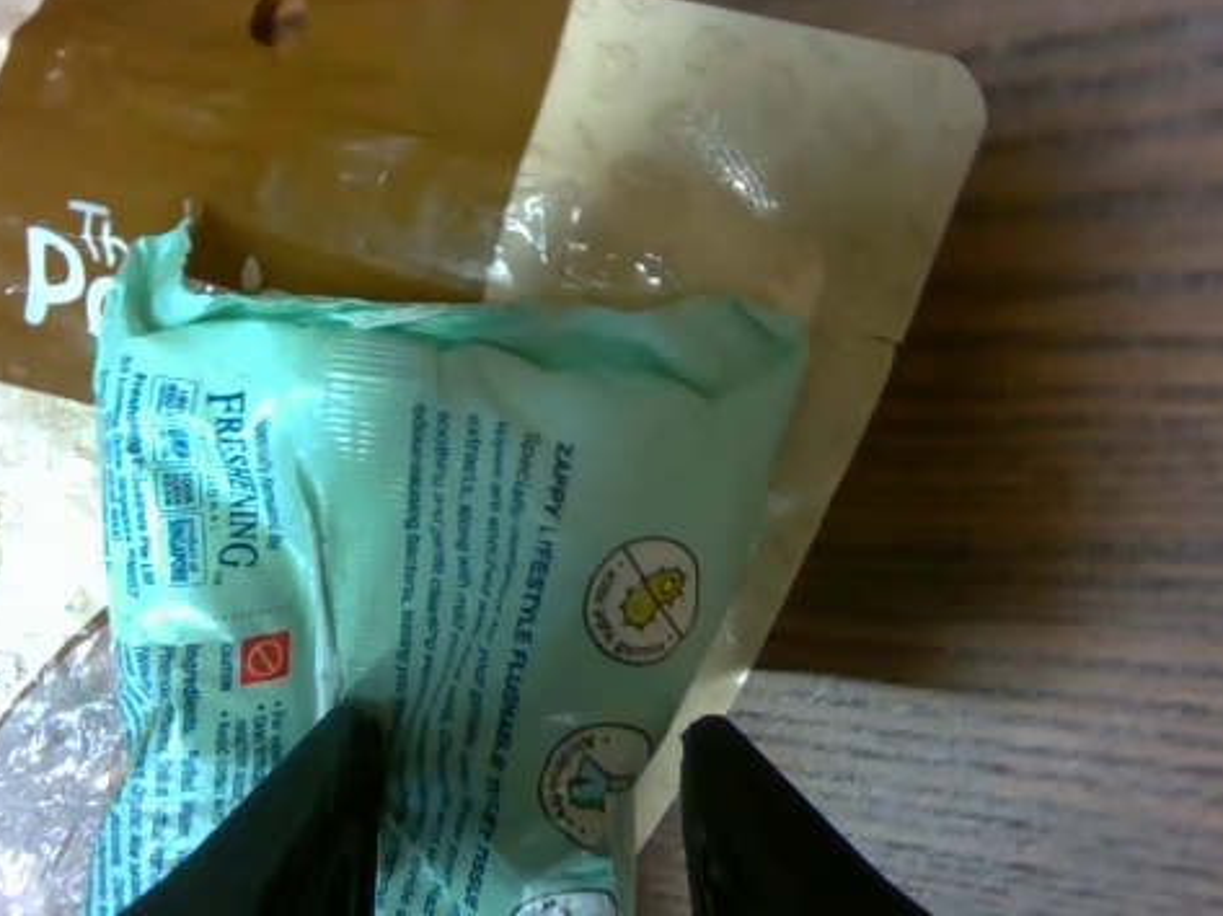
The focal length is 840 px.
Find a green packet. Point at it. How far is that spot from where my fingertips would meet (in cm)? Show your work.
Where the fingertips would meet: pixel (552, 754), depth: about 9.5 cm
Green packet: pixel (438, 490), depth: about 7.8 cm
Ahead = object depth - fingertip depth = 7.8 - 9.5 = -1.7 cm
Right of the fingertips: about -1.1 cm
Down from the fingertips: about -3.1 cm
Distance = sqrt(ahead^2 + right^2 + down^2) = sqrt((-1.7)^2 + (-1.1)^2 + (-3.1)^2) = 3.7 cm
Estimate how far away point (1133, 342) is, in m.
0.083
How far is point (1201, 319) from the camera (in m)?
0.080
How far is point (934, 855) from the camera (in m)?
0.106
